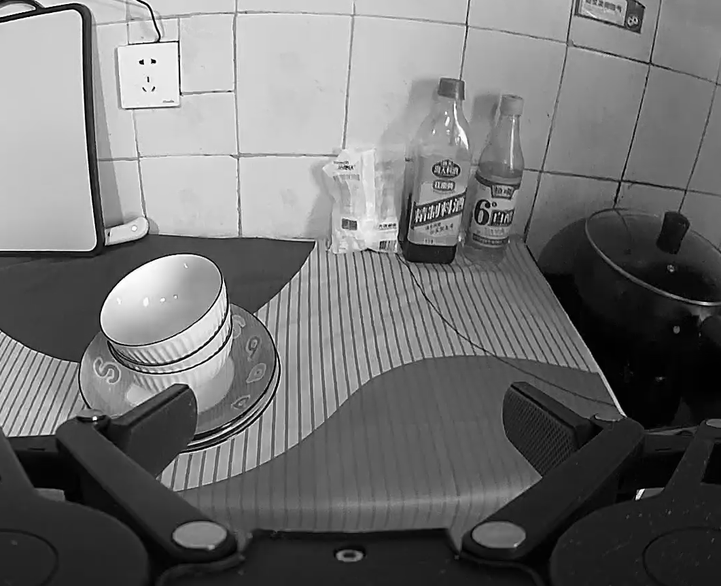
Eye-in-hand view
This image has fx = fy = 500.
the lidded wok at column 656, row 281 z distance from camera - 52.9 centimetres
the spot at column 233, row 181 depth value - 68.5 centimetres
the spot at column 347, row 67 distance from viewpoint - 60.3 centimetres
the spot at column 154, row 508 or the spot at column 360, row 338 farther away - the spot at column 360, row 338
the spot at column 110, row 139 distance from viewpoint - 62.9 centimetres
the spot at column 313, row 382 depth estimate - 50.6 centimetres
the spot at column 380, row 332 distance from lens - 57.9 centimetres
